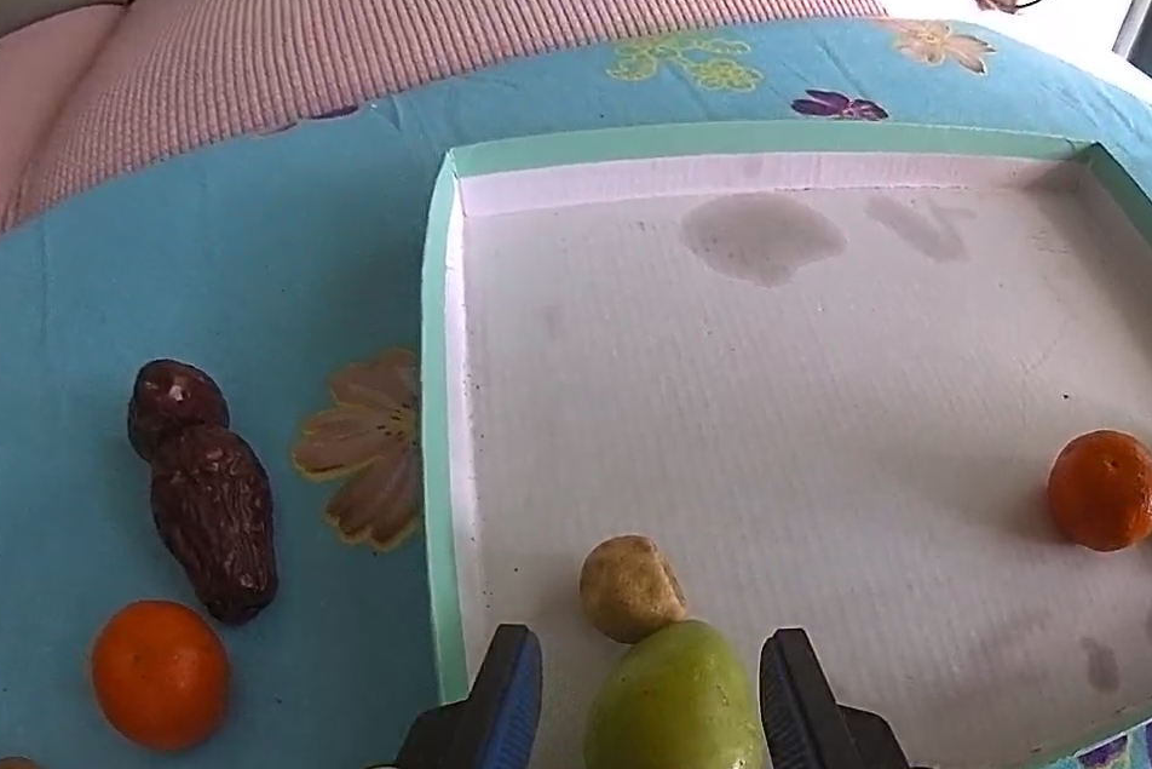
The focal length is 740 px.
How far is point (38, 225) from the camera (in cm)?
27.2
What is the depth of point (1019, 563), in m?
0.195
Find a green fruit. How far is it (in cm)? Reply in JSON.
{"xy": [674, 747], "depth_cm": 13.1}
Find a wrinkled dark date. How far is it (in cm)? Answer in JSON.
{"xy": [209, 485], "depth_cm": 17.5}
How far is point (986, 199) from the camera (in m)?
0.289
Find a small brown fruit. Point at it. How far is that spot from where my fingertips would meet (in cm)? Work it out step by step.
Where the fingertips would meet: pixel (642, 644), depth ≈ 13.1 cm
Small brown fruit: pixel (627, 589), depth ≈ 16.6 cm
Ahead = object depth - fingertip depth = 16.6 - 13.1 = 3.5 cm
Right of the fingertips ≈ -0.3 cm
Down from the fingertips ≈ -0.3 cm
Distance = √(ahead² + right² + down²) = √(3.5² + (-0.3)² + (-0.3)²) = 3.5 cm
